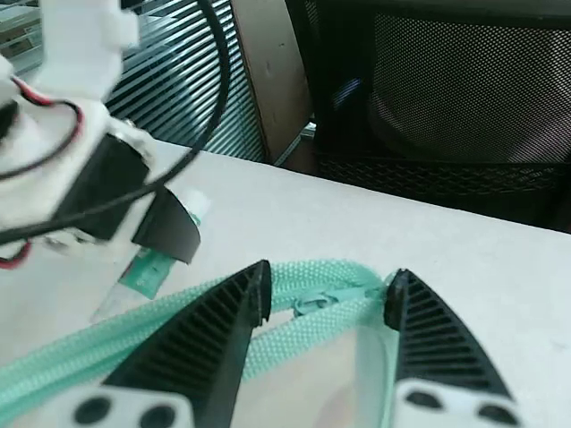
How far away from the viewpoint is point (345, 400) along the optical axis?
0.257m

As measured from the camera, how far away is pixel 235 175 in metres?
0.387

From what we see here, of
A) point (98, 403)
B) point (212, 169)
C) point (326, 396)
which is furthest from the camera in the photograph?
point (212, 169)

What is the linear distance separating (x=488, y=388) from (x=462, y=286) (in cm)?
24.0

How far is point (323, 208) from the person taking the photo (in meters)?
0.355

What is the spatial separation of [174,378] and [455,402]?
0.179 feet

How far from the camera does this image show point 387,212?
34.7cm

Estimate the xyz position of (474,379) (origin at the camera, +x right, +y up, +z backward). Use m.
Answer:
(0.039, -0.034, -0.082)

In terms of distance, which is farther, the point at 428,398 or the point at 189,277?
the point at 189,277

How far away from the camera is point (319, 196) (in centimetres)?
36.4

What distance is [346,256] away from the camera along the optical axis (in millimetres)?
324

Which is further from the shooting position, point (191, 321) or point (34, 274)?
point (34, 274)

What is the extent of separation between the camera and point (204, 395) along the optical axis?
8.0 centimetres

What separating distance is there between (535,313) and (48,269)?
0.377 metres

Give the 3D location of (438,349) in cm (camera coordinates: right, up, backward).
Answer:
(3.4, -3.1, -9.1)

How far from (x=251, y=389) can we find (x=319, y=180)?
19.2 cm

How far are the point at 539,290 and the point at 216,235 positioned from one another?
0.835 feet

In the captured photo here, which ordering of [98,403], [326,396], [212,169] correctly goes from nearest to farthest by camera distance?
[98,403], [326,396], [212,169]

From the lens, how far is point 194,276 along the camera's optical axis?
323mm

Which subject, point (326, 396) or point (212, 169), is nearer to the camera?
point (326, 396)

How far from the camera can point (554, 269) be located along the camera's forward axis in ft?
0.999

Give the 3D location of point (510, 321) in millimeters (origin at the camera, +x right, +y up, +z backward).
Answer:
(159, -76, -282)

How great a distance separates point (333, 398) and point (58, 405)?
0.705 feet
